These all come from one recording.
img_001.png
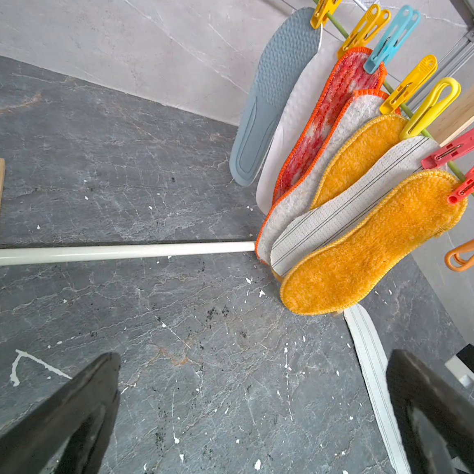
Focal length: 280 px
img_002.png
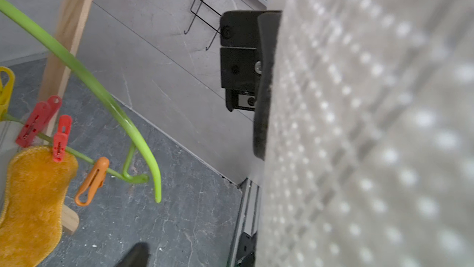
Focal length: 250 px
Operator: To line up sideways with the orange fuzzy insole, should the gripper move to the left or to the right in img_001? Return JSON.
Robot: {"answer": "right"}
